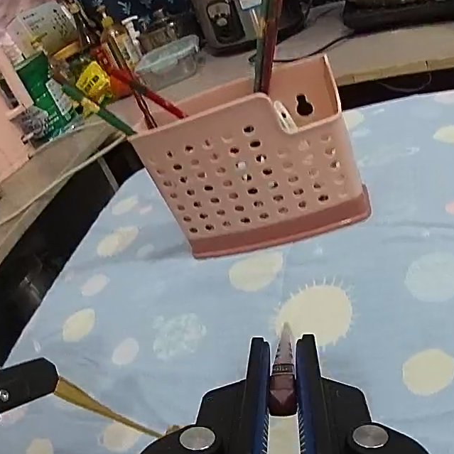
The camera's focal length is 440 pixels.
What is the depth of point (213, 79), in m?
0.84
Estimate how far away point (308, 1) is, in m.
1.14
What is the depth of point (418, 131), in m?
0.50
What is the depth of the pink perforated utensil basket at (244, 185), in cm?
41.9
